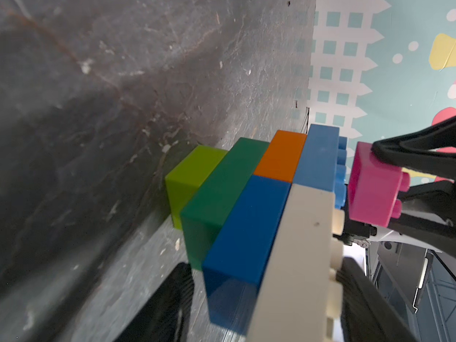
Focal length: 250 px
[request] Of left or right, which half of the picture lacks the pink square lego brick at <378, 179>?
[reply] Left
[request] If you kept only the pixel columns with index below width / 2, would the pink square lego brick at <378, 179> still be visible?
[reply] No
